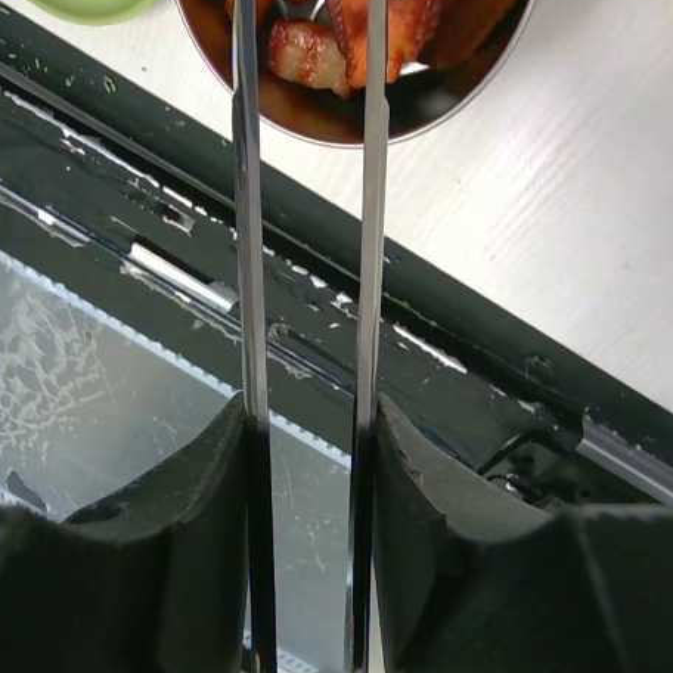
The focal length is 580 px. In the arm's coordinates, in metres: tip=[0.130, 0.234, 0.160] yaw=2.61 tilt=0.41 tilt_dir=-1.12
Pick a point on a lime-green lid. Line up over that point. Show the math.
Lime-green lid: pixel (87, 0)
Going straight down, the gripper lands at: (426, 176)
Offset right in the image ~ -0.155 m
Offset up in the image ~ 0.065 m
Image right, in the arm's axes = (cos(yaw), sin(yaw)) = (cos(2.61), sin(2.61)) = (-0.862, 0.507)
Image up, in the arm's axes = (-sin(yaw), cos(yaw)) = (-0.507, -0.862)
Move = offset right * image right + offset up * image up = -0.155 * (-0.862, 0.507) + 0.065 * (-0.507, -0.862) = (0.101, -0.135) m
New position = tip + move = (0.130, 0.234) + (0.101, -0.135) = (0.231, 0.099) m
Distance to move = sqrt(0.101**2 + (-0.135)**2) = 0.169 m
Already lined up (within 0.02 m)? 0.169 >= 0.02, so no
